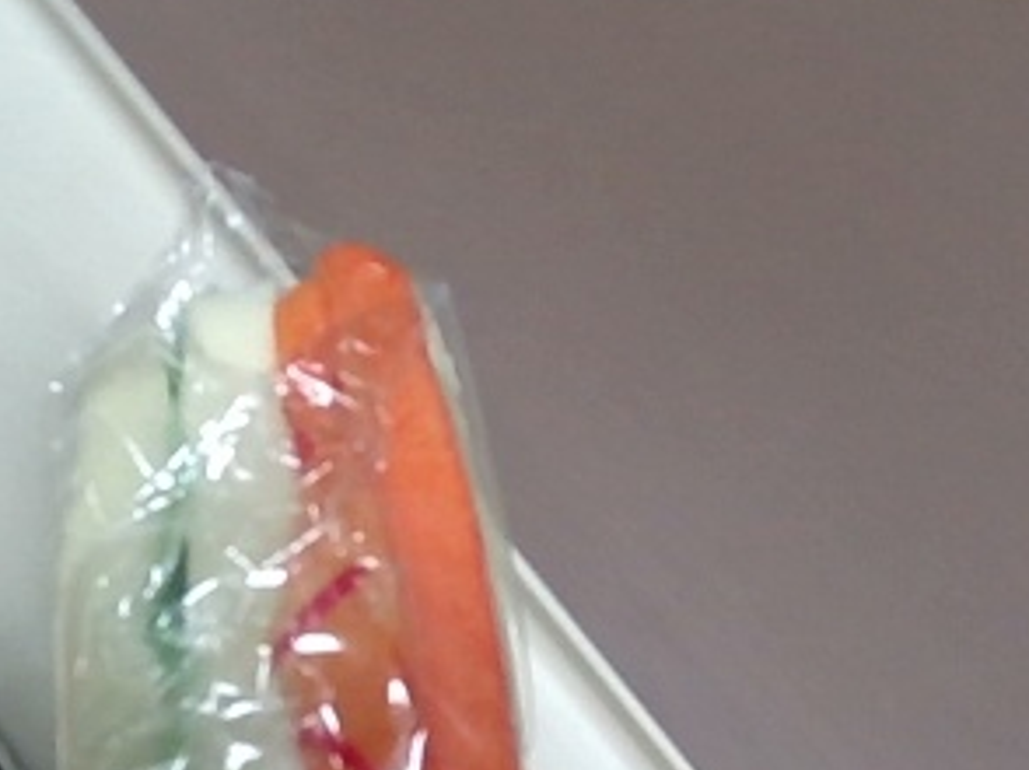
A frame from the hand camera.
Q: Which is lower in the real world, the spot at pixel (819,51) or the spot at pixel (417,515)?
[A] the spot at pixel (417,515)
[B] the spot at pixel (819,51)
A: B
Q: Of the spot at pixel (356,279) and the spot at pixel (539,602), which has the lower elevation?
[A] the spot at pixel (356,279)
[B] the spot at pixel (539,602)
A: B
